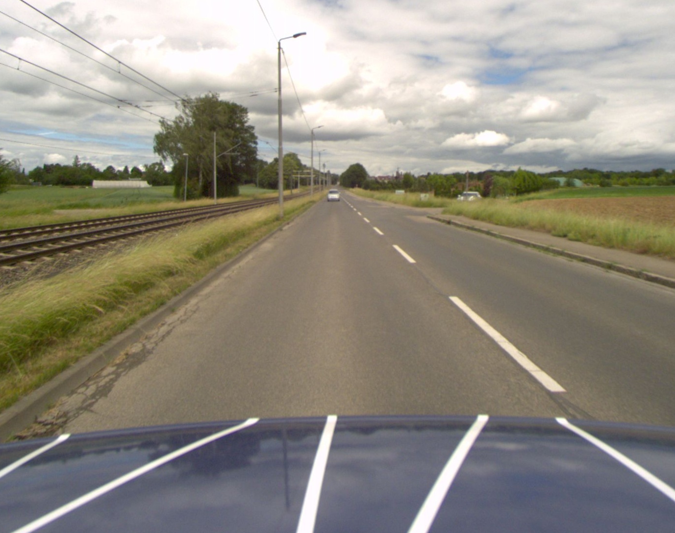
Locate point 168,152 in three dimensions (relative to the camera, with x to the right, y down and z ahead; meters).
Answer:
(-25.47, -17.17, 65.12)

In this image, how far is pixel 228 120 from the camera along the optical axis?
67564 millimetres

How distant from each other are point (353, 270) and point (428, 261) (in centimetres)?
203

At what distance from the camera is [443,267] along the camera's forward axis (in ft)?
31.4

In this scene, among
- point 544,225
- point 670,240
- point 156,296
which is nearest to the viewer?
point 156,296

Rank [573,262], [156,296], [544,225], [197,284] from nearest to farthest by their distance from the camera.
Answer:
1. [156,296]
2. [197,284]
3. [573,262]
4. [544,225]

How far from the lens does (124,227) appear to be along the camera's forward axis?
1956 cm

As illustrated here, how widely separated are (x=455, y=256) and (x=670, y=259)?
4.46m

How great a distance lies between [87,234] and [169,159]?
5404cm

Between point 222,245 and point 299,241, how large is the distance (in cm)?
371

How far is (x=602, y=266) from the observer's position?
9.22 meters

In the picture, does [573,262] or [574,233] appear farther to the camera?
[574,233]

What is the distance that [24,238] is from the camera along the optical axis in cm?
1475

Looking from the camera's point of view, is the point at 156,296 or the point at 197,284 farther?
the point at 197,284

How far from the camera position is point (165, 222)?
22.3 metres

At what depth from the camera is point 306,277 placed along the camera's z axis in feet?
28.6

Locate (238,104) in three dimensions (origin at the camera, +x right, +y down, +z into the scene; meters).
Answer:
(-16.40, -26.69, 70.43)

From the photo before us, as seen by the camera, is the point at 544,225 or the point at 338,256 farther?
the point at 544,225

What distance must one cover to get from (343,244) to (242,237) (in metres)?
2.96

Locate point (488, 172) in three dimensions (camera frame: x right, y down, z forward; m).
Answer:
(22.44, -14.11, 65.29)

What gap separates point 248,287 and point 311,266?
2.28m

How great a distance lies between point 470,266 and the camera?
969 centimetres

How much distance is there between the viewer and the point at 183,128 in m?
66.8
